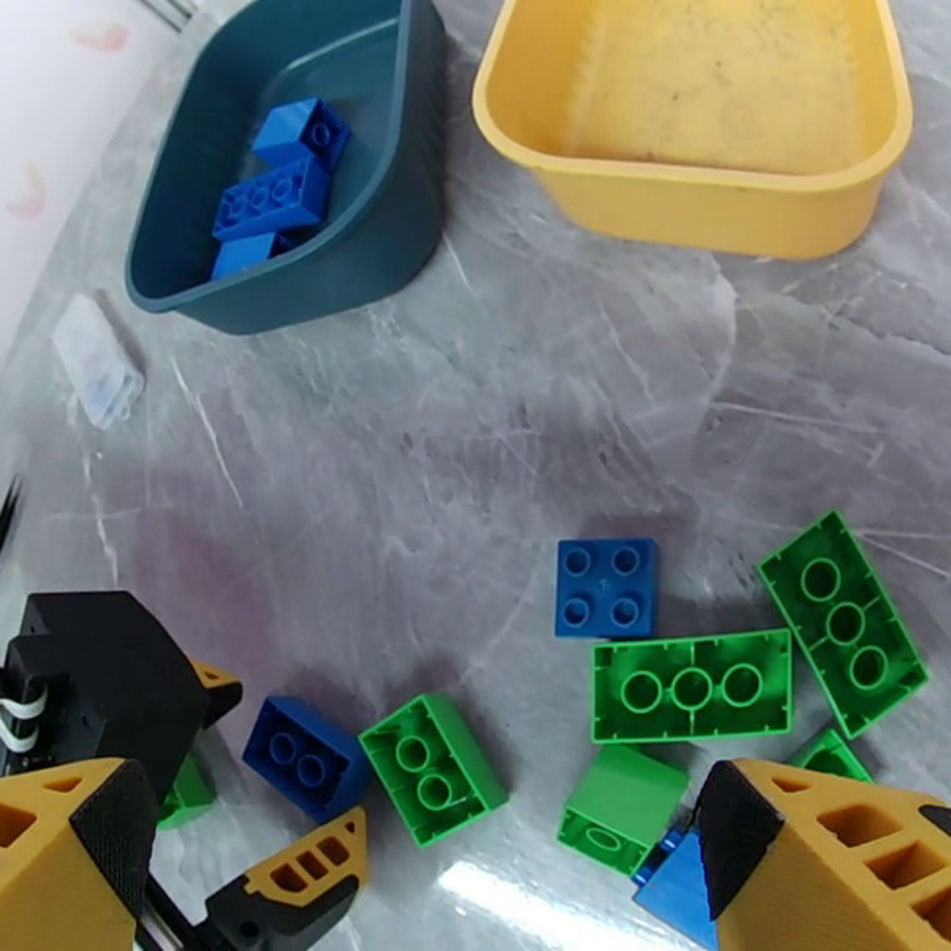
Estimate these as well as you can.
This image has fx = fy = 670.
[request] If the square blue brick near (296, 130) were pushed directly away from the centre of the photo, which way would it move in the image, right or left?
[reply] left
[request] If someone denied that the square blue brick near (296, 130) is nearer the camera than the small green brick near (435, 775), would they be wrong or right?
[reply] right
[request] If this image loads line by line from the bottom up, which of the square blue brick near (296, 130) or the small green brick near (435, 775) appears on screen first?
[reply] the small green brick
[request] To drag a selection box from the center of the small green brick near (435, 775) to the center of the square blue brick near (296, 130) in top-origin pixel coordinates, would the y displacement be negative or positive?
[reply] negative
